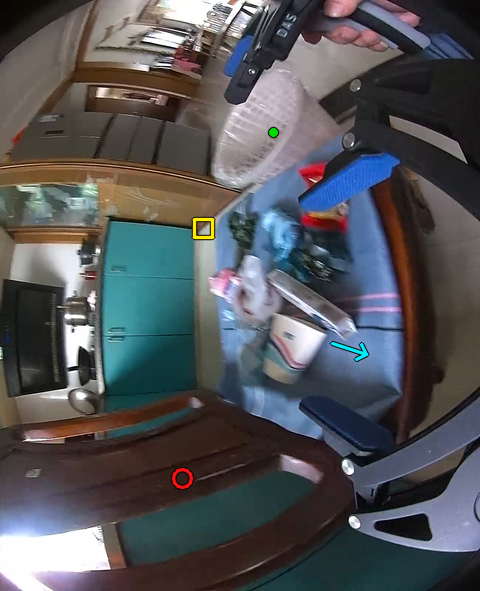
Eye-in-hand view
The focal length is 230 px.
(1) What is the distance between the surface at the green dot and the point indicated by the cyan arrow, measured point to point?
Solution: about 555 millimetres
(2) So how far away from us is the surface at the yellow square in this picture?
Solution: about 1740 millimetres
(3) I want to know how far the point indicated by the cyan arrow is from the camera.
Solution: about 229 millimetres
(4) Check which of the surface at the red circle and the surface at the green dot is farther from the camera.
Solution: the surface at the green dot
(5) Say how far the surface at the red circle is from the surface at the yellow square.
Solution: about 1762 millimetres
